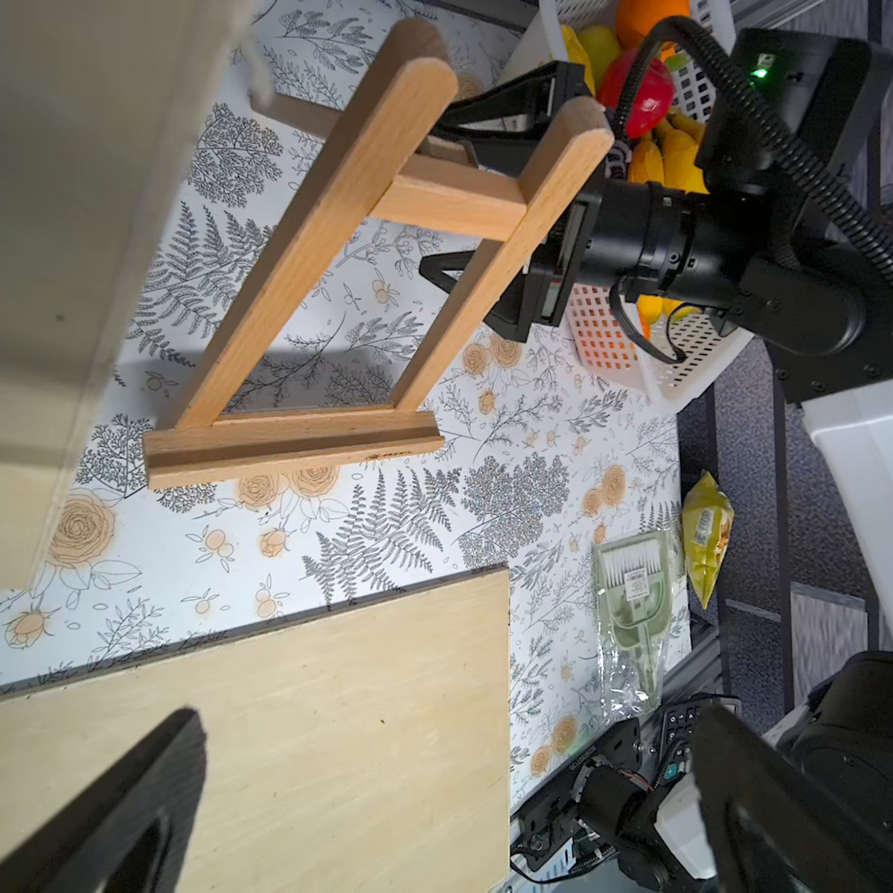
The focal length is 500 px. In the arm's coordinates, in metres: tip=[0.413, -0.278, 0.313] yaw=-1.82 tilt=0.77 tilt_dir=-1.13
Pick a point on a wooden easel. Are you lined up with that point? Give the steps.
Wooden easel: pixel (369, 178)
Where the gripper would land if lowered straight down: (180, 525)
Error right in the image ~ 0.022 m
Error up in the image ~ 0.131 m
Image right, in the arm's axes = (cos(yaw), sin(yaw)) = (cos(-1.82), sin(-1.82)) = (-0.247, -0.969)
Image up, in the arm's axes = (-sin(yaw), cos(yaw)) = (0.969, -0.247)
Move = error right * image right + error up * image up = 0.022 * (-0.247, -0.969) + 0.131 * (0.969, -0.247) = (0.122, -0.054) m
Goal = tip + move = (0.413, -0.278) + (0.122, -0.054) = (0.535, -0.332) m
Length of the move = sqrt(0.122**2 + (-0.054)**2) = 0.133 m
Lined up (within 0.02 m)? 0.133 >= 0.02, so no
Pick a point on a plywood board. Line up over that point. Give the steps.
Plywood board: pixel (354, 708)
Where the gripper would land if lowered straight down: (180, 525)
Error right in the image ~ 0.124 m
Error up in the image ~ -0.149 m
Image right, in the arm's axes = (cos(yaw), sin(yaw)) = (cos(-1.82), sin(-1.82)) = (-0.247, -0.969)
Image up, in the arm's axes = (-sin(yaw), cos(yaw)) = (0.969, -0.247)
Move = error right * image right + error up * image up = 0.124 * (-0.247, -0.969) + (-0.149) * (0.969, -0.247) = (-0.175, -0.083) m
Goal = tip + move = (0.413, -0.278) + (-0.175, -0.083) = (0.238, -0.361) m
Length of the move = sqrt((-0.175)**2 + (-0.083)**2) = 0.194 m
Lined up to begin with (within 0.02 m)? 0.194 >= 0.02, so no
